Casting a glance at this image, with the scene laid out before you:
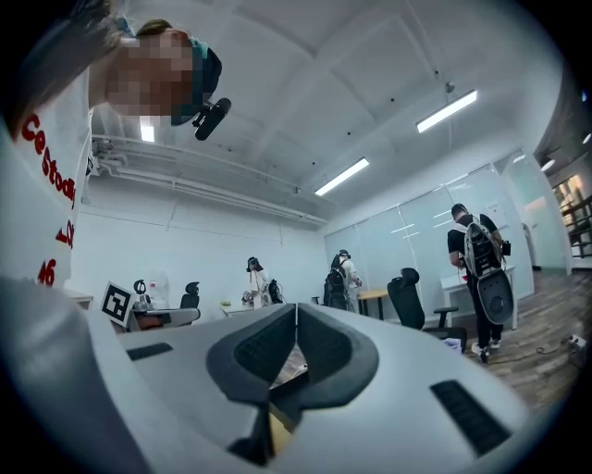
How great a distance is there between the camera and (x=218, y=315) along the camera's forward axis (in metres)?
2.061

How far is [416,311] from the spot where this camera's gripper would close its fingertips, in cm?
150.2

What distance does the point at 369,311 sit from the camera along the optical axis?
8.363 ft

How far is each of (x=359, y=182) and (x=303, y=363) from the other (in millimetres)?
3786

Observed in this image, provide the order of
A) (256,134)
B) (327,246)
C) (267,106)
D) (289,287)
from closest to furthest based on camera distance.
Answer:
1. (267,106)
2. (256,134)
3. (289,287)
4. (327,246)

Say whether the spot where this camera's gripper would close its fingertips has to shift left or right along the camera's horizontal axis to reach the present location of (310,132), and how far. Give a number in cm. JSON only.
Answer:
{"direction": "right", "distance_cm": 26.9}

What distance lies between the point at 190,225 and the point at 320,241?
10.653ft

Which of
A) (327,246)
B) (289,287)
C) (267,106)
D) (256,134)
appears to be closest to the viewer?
(267,106)

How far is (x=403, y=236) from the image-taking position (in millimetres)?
2326

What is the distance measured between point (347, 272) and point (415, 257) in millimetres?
1434

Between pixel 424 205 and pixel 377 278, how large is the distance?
67.48 inches

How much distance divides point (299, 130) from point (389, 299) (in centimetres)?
368.2

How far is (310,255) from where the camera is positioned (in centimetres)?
371.5

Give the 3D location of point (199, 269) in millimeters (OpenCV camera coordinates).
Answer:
(-1682, 600, 2113)

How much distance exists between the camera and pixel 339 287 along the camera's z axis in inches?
76.89

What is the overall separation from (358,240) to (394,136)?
2368 millimetres

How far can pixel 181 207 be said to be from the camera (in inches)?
86.24

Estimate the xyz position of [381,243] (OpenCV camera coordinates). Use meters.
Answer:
(1.785, 0.162, 2.669)

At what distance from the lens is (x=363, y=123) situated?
2047mm

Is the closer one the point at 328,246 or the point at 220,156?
the point at 220,156

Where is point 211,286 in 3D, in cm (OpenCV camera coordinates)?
(-148.5, 89.6, 215.1)

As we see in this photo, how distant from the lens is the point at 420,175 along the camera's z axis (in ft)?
6.907

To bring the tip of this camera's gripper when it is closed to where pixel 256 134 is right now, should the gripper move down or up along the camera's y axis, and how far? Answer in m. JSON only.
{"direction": "up", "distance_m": 1.911}

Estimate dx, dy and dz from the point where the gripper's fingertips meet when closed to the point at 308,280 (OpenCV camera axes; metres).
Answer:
(0.313, 1.097, 3.310)

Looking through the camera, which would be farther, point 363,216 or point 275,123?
point 363,216

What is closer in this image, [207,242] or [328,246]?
[207,242]

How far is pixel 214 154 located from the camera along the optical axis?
2.416 metres
